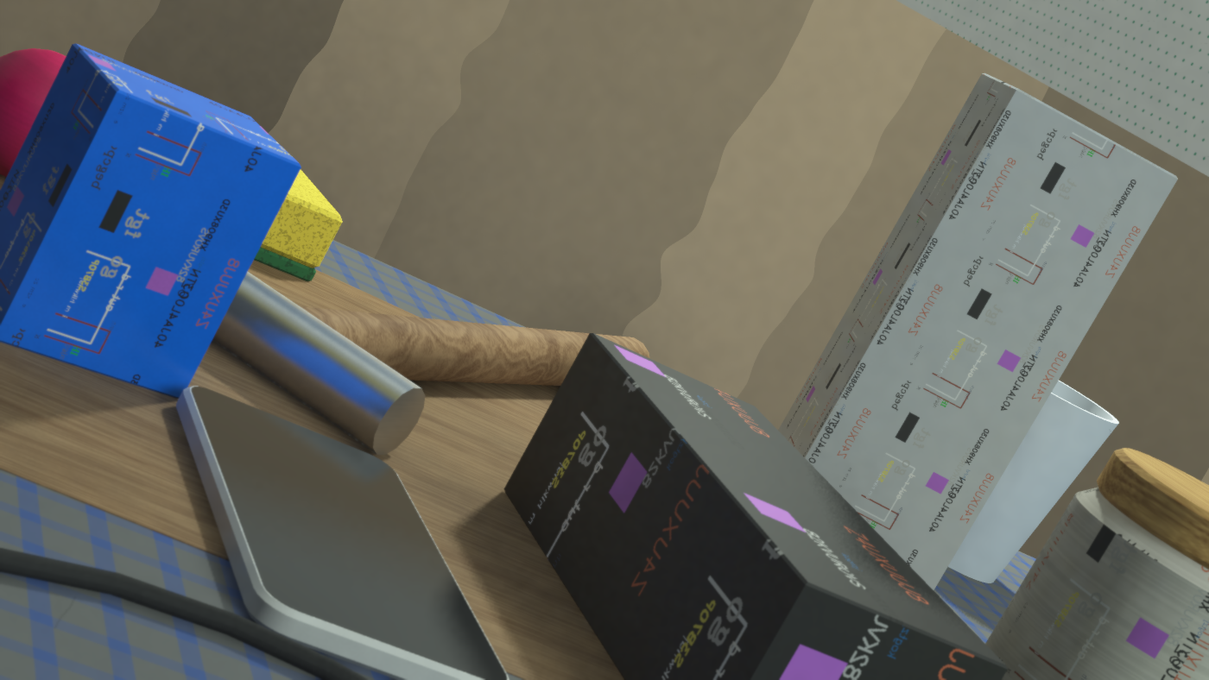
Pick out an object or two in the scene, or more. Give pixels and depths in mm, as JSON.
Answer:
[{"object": "hammer", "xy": [410, 346], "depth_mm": 844}]

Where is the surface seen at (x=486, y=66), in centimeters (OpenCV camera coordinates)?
(-6.8, -15.8, 129.8)

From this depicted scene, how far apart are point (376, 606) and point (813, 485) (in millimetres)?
191

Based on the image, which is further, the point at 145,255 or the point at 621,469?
the point at 621,469

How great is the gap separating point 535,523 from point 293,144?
565 mm

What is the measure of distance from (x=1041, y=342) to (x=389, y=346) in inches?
9.81

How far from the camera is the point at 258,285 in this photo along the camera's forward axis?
0.78 m

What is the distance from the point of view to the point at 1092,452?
1084mm

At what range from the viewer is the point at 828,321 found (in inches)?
55.71

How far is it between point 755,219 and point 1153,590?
725 millimetres

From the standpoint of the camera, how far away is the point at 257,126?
2.343 ft

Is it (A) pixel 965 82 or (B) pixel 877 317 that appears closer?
(B) pixel 877 317

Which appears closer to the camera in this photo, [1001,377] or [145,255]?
[145,255]

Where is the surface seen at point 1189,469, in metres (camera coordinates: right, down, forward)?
(0.398, 0.089, 1.530)

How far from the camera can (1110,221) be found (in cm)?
85.3

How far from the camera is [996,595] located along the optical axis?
108.1 cm

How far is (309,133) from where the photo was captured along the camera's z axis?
1.28 metres

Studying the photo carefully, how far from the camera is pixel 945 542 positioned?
2.880 feet
